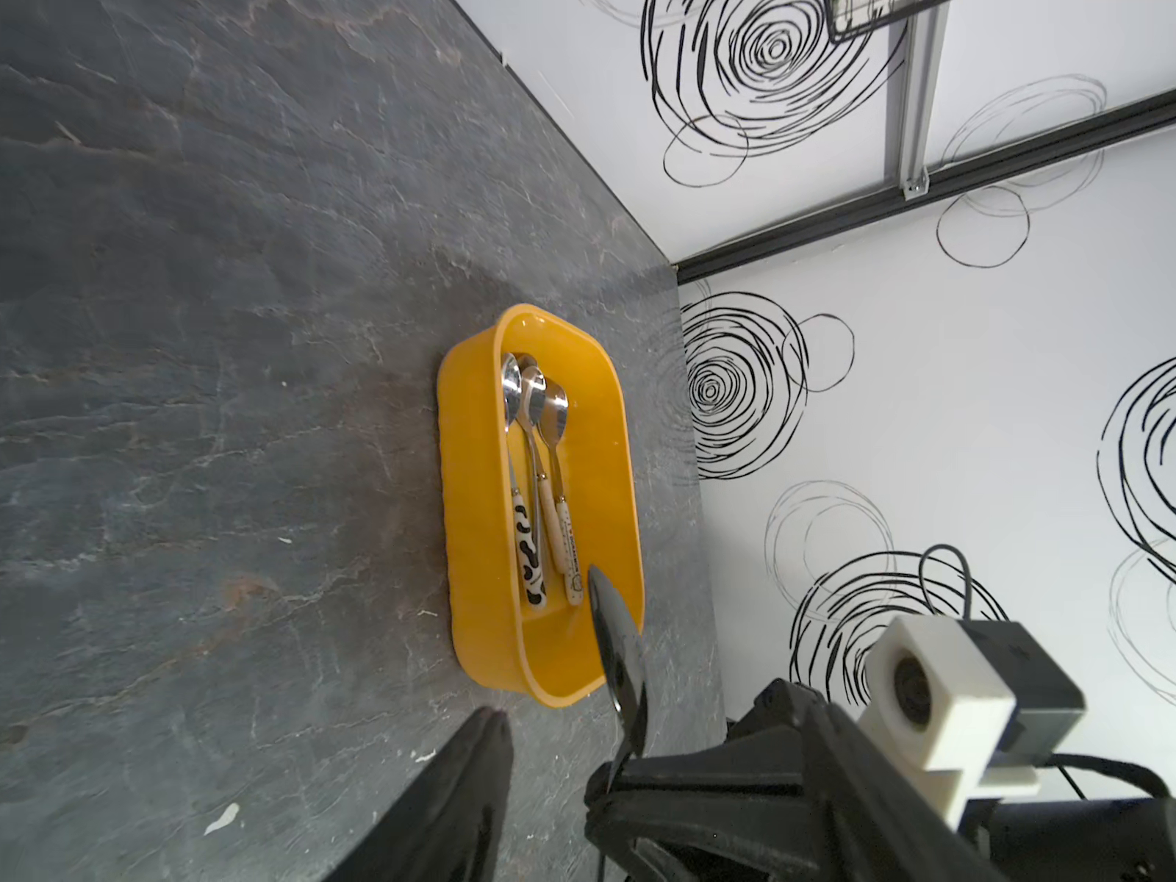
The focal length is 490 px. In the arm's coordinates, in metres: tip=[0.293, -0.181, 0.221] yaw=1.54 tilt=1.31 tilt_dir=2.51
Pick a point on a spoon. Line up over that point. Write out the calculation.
Spoon: at (554, 396)
Going straight down, the gripper lands at: (118, 715)
Offset right in the picture ≈ 0.192 m
Offset up in the picture ≈ 0.224 m
Picture right, in the arm's axes = (cos(yaw), sin(yaw)) = (cos(1.54), sin(1.54)) = (0.031, 1.000)
Picture up, in the arm's axes = (-sin(yaw), cos(yaw)) = (-1.000, 0.031)
Move = offset right · picture right + offset up · picture up = 0.192 · (0.031, 1.000) + 0.224 · (-1.000, 0.031) = (-0.218, 0.199) m
New position = tip + move = (0.293, -0.181) + (-0.218, 0.199) = (0.075, 0.018) m
Length of the move = √((-0.218)² + 0.199²) = 0.295 m
Lined up before moving (within 0.02 m)? 0.295 ≥ 0.02, so no
